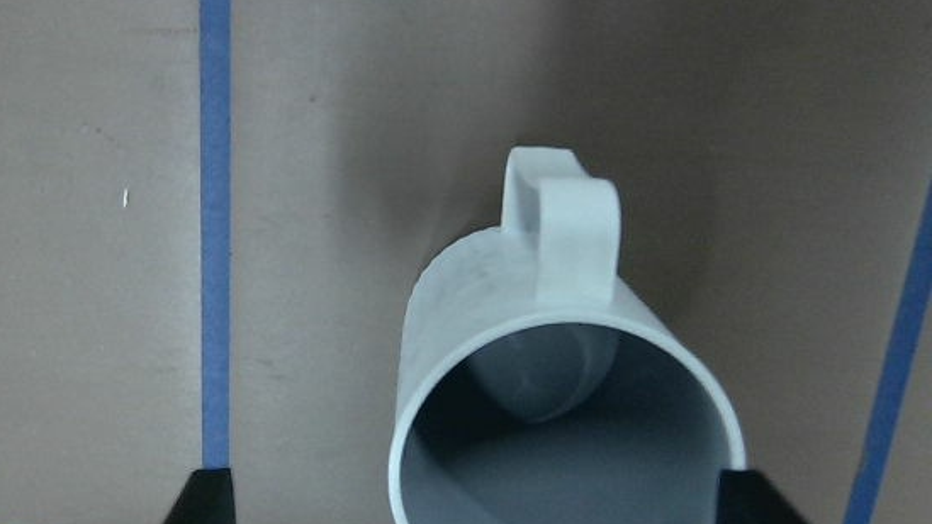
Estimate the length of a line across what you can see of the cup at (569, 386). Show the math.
Real span ≈ 7.0 cm
Edge pixels: (389, 483), (669, 333)
Apparent span = sqrt((669 - 389)^2 + (483 - 333)^2) = 318 px
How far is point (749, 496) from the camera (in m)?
0.12
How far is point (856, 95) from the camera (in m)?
0.25
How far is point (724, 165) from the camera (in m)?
0.26
